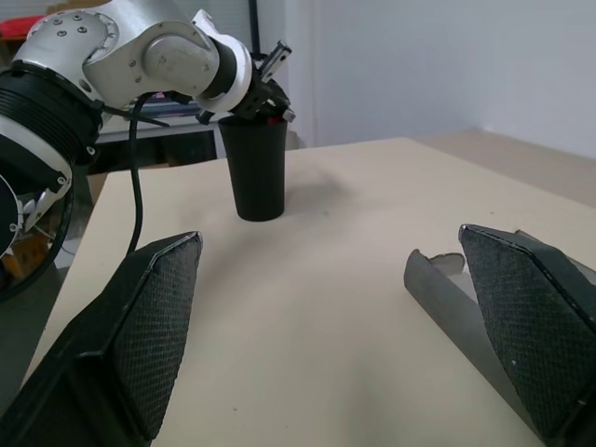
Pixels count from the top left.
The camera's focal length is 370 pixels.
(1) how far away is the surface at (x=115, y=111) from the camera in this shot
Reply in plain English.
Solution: The depth of the surface at (x=115, y=111) is 9.9 inches.
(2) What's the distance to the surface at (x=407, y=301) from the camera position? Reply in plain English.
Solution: The surface at (x=407, y=301) is at a depth of 11.6 inches.
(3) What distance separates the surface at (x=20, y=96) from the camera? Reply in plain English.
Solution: The distance between the lens and the surface at (x=20, y=96) is 8.1 inches.
